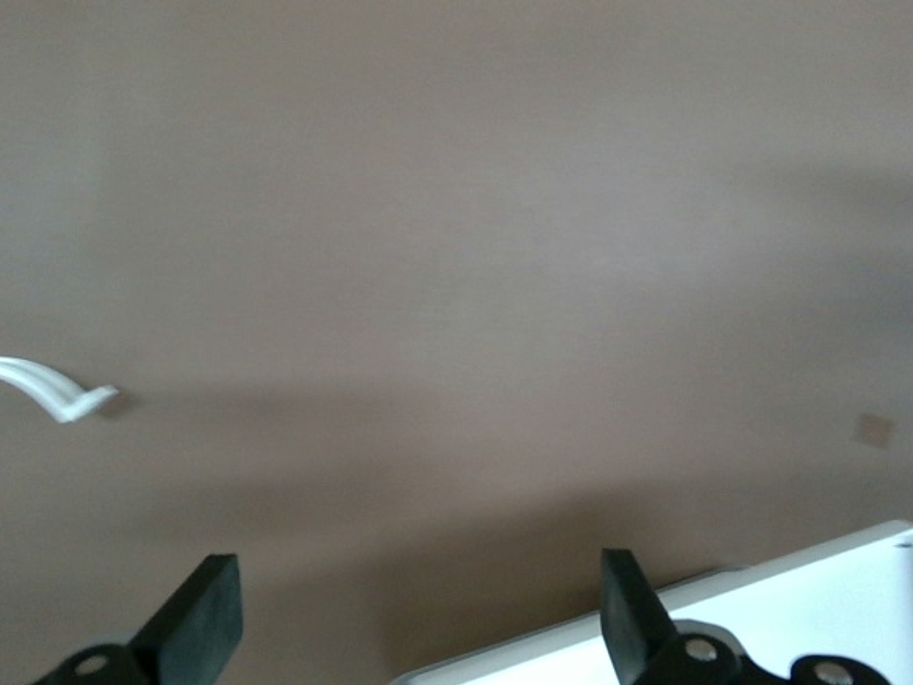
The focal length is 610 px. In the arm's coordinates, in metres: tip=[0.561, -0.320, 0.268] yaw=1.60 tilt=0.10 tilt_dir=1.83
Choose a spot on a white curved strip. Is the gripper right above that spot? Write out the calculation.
White curved strip: at (54, 390)
Going straight down, the gripper lands at: (410, 395)
Error right in the image ≈ -0.237 m
Error up in the image ≈ 0.014 m
Image right, in the arm's axes = (cos(yaw), sin(yaw)) = (cos(1.60), sin(1.60)) = (-0.029, 1.000)
Image up, in the arm's axes = (-sin(yaw), cos(yaw)) = (-1.000, -0.029)
Move = error right × image right + error up × image up = -0.237 × (-0.029, 1.000) + 0.014 × (-1.000, -0.029) = (-0.007, -0.237) m
Target = tip + move = (0.561, -0.320) + (-0.007, -0.237) = (0.554, -0.557) m
Distance to move = √((-0.007)² + (-0.237)²) = 0.237 m
Lined up (within 0.02 m)? 0.237 ≥ 0.02, so no
